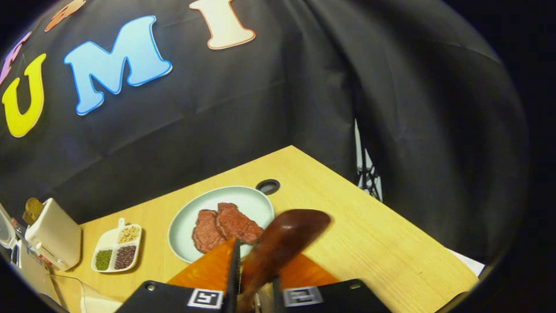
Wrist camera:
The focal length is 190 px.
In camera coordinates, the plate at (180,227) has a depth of 29.5cm.
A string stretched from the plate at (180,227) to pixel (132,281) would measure 16.6cm.
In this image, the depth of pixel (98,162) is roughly 38.2cm.
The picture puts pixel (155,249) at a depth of 25.5cm.
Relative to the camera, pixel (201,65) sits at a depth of 47.2cm.
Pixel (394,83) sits 44.4cm from the camera.
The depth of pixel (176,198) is 41.1cm.
